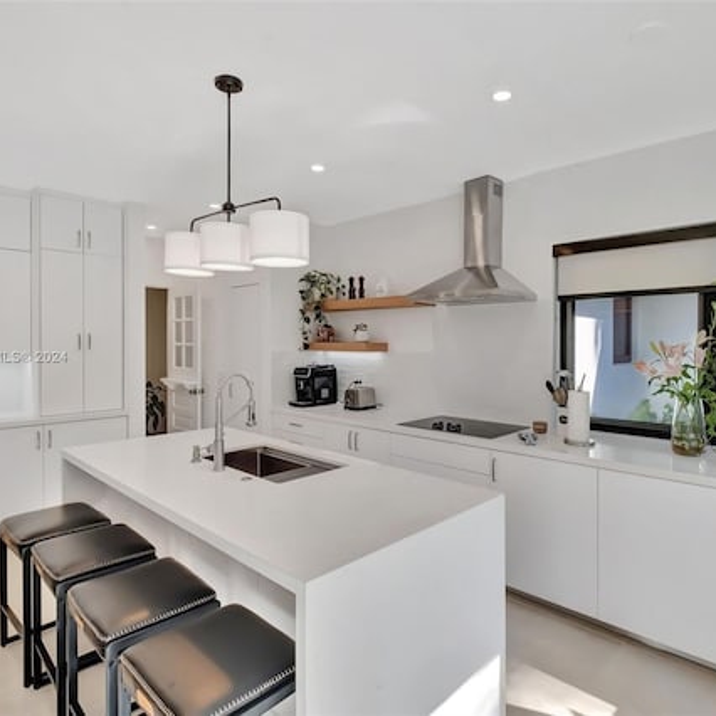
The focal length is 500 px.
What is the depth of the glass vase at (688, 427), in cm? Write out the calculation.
Endpoints: (685, 400), (689, 456)
Actual size: about 26.2 cm
Apparent size = sqrt((689 - 685)^2 + (456 - 400)^2) = 56 px
Depth = focal length * actual size / apparent size = 500 * 26.2 / 56 = 233.9 cm
